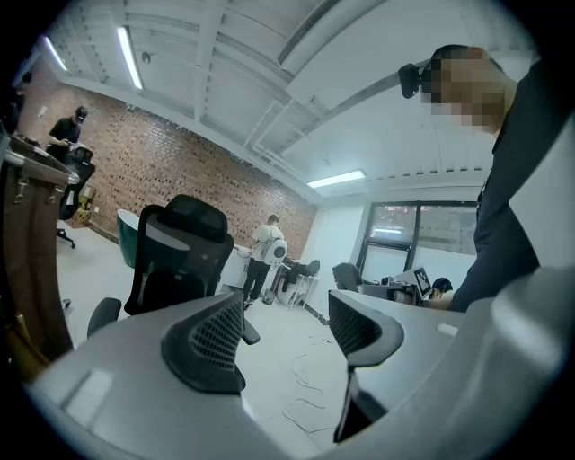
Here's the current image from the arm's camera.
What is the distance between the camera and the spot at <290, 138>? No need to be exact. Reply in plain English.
The camera is 2.3 meters from the spot at <290, 138>.
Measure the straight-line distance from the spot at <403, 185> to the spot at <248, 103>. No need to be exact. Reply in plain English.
Straight line: 3.1 meters.
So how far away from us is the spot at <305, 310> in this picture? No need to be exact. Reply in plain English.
It's roughly 2.7 meters from the lens.
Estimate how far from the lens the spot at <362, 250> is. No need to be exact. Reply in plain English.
It's 2.6 meters away.
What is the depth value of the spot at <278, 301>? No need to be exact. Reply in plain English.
It's about 2.7 meters away.
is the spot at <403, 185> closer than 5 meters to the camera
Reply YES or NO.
YES
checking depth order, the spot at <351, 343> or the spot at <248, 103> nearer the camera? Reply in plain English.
Going with the spot at <351, 343>.
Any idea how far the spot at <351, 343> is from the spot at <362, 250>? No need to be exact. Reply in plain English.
About 3.0 meters, straight-line.
